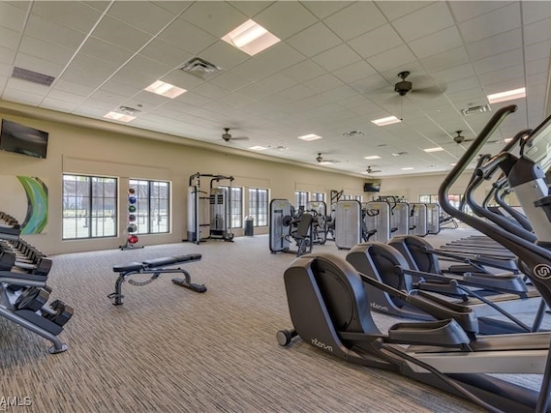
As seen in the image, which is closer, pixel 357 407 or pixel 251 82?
pixel 357 407

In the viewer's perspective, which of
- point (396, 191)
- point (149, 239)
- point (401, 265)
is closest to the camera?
point (401, 265)

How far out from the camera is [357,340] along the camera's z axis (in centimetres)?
208

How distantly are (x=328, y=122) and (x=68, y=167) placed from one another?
22.2 ft

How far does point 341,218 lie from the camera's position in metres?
7.94

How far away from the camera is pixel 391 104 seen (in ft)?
20.2

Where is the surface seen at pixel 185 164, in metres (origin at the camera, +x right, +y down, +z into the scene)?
(-3.09, -1.43, 9.73)

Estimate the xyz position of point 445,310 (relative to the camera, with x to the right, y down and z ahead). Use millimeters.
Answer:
(1167, 717, 1957)

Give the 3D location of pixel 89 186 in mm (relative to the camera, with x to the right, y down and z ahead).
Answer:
(-5057, -553, 7702)

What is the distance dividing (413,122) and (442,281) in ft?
17.7

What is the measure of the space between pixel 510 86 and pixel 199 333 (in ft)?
21.4

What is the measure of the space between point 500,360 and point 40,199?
8470mm

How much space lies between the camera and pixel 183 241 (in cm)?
956

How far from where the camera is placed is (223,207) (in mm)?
10232

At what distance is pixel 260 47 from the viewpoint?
4.04 meters

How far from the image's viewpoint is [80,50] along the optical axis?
410 cm

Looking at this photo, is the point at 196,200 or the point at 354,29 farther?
the point at 196,200

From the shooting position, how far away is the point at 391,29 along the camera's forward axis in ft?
11.7

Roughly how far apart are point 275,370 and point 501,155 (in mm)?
1953

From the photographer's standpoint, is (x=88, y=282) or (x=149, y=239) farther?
(x=149, y=239)

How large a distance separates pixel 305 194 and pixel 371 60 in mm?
10944

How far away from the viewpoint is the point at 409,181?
1841cm

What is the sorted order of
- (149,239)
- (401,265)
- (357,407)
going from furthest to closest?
(149,239) > (401,265) > (357,407)
